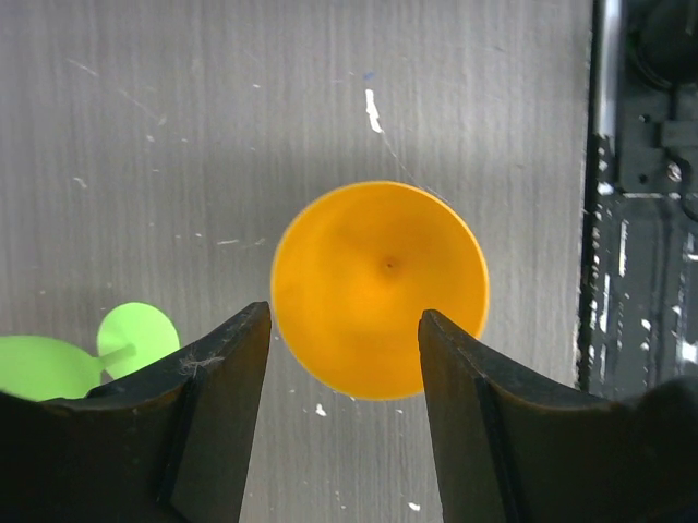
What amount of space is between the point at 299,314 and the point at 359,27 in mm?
237

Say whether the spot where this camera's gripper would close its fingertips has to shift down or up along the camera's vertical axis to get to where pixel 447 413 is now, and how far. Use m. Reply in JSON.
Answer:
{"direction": "down", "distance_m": 0.020}

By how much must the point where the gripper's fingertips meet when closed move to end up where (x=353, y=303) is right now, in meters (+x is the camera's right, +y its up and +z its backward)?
(0.004, -0.003, -0.066)

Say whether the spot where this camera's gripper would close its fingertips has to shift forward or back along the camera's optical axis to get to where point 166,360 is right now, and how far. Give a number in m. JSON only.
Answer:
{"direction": "back", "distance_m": 0.056}

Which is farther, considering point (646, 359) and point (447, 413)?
point (646, 359)

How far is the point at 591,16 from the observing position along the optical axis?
0.293m

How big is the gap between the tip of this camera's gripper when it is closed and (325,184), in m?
0.193

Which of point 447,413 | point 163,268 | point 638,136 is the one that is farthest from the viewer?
point 163,268

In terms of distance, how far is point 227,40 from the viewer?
0.324 m

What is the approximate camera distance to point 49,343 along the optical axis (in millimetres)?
245

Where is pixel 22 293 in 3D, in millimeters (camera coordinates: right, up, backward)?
(-283, -26, -365)

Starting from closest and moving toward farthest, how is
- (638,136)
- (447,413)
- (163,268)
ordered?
(447,413), (638,136), (163,268)

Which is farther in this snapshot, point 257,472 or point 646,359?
point 257,472

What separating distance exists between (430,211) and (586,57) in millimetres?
221

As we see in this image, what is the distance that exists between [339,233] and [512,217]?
0.167m

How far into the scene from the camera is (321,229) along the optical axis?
0.184 meters

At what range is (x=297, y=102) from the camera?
1.057 feet

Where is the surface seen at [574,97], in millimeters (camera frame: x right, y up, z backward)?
(159, 118, -299)

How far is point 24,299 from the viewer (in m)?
0.365

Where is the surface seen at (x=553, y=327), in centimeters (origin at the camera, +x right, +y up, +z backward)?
(15.1, -4.7, -31.5)

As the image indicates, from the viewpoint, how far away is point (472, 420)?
0.276ft

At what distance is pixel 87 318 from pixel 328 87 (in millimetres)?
276

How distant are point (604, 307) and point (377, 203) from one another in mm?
222

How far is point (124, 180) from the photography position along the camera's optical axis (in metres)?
0.344

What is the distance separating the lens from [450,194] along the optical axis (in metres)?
0.315

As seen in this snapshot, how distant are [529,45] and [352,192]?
8.80 inches
